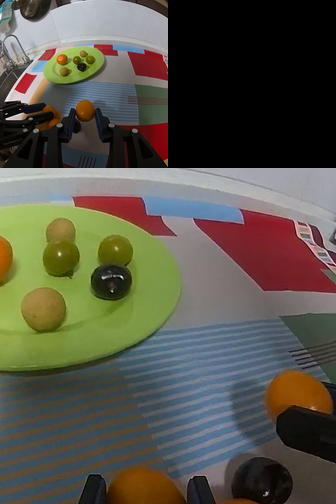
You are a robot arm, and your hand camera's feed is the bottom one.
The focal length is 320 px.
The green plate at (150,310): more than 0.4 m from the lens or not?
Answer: No.
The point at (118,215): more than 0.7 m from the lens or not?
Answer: No.
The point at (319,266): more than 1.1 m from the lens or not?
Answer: No.
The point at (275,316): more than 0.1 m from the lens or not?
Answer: Yes.
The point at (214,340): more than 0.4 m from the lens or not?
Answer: No.
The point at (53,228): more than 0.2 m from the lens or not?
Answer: Yes.
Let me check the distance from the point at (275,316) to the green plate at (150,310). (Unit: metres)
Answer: 0.132 m.
